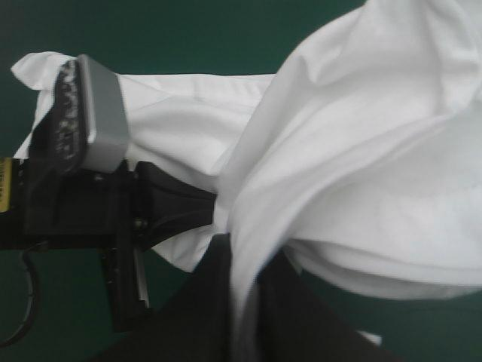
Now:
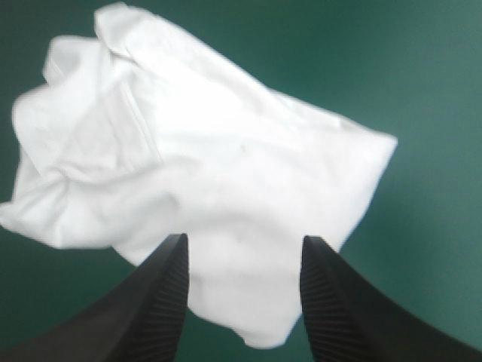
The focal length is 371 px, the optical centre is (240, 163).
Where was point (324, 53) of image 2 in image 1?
[159, 29]
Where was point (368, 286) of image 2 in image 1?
on the gripper
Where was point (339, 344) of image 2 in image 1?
on the gripper
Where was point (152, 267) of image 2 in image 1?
on the gripper
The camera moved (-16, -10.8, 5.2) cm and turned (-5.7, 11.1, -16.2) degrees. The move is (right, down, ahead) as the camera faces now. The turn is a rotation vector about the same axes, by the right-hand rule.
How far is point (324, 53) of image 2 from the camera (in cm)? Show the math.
Match in image 1: (159, 29)
Lens distortion: small
Without the rotation = (159, 29) rotated by (5.7, -11.1, 16.2) degrees = (126, -53)
Parallax in x = 126 − 324 = -198 px
Pixels from centre = 126 − 240 = -114 px
Depth = (focal length × move right − pixels from centre × move ahead) ÷ parallax = (371 × (-16) − (-114) × 5.2) ÷ (-198) = (-5936 − (-592.8)) ÷ (-198) = -5343.2 ÷ (-198) = 27.0 cm
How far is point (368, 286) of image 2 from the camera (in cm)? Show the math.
Match in image 1: it moves with the camera, so can't triangulate
Depth ≈ 8.8 cm
